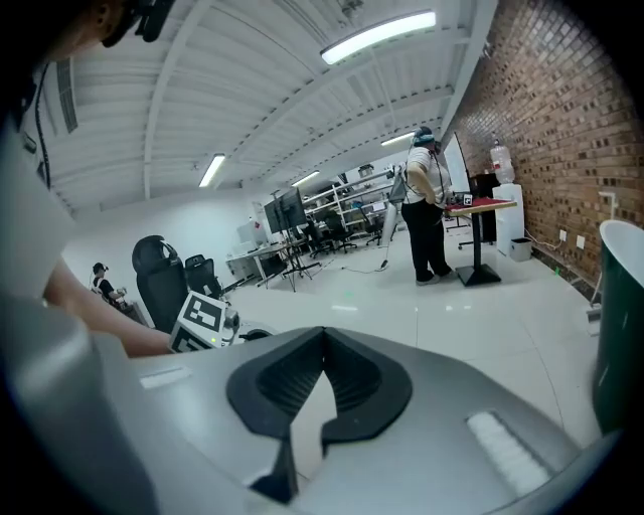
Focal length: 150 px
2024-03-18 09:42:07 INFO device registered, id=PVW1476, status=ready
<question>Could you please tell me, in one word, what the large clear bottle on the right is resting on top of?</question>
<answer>Dispenser</answer>
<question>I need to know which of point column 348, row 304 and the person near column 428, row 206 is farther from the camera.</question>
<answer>point column 348, row 304</answer>
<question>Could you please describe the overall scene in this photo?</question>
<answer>This is a bright indoor workspace with a white ceiling, a glossy pale floor and several desks and office chairs. Someone stands at a small table towards the right, and another person is further away on the left. Dark gripper jaws and a pale surface fill the foreground.</answer>
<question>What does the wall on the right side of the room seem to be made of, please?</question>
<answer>Brown bricks</answer>
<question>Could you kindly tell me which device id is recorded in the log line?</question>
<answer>PVW1476</answer>
